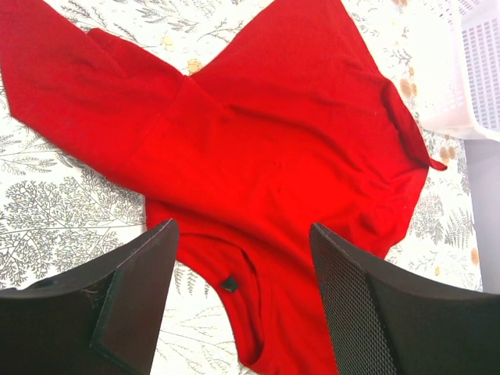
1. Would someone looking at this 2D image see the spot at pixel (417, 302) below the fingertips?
yes
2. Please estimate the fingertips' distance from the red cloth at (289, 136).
11.1 in
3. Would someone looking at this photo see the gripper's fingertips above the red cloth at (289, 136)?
no
